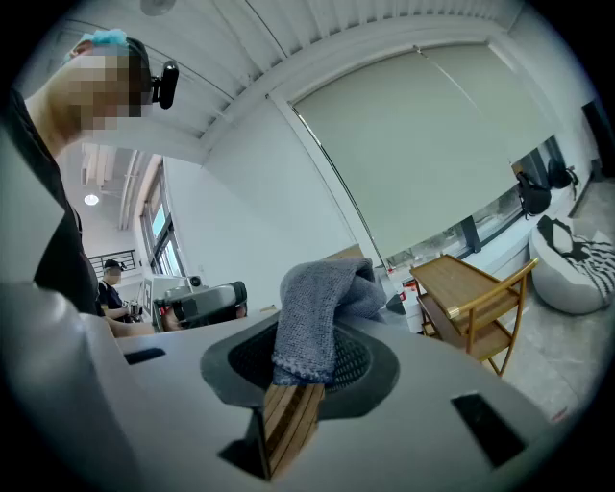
What's the distance from my viewpoint to the cloth at (317, 312)?
A: 7.9 centimeters
B: 13.4 centimeters

A

Which object, the spot at pixel (421, 212) or the spot at pixel (267, 343), has more distance to the camera?
A: the spot at pixel (421, 212)
B: the spot at pixel (267, 343)

A

Compute the depth difference, the spot at pixel (269, 184) minus the spot at pixel (404, 245).
A: 16.9 centimeters
B: 25.5 centimeters
C: 11.2 centimeters

A

depth of the spot at pixel (366, 241)
A: 202.1 centimeters
B: 97.6 centimeters

B

